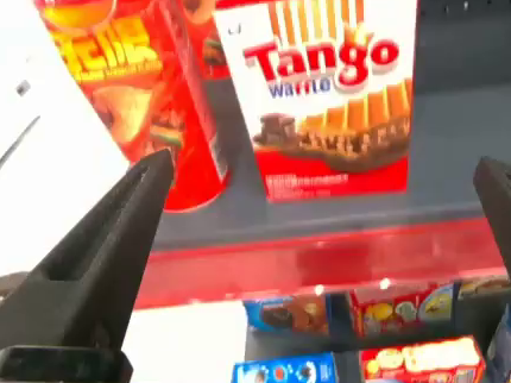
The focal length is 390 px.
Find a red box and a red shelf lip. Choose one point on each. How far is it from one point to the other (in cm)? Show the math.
Red box: pixel (441, 364), depth ≈ 46.6 cm
Red shelf lip: pixel (441, 250), depth ≈ 24.0 cm
Difference across the image ≈ 19.4 cm
Depth difference = 46.6 - 24.0 = 22.6 cm
Total distance = √(difference across the image² + depth difference²) = √(19.4² + 22.6²) = 29.8 cm
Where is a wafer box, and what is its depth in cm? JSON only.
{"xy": [317, 27], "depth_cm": 18.6}
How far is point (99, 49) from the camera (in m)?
0.201
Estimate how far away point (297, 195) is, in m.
0.261
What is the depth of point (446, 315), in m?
0.575
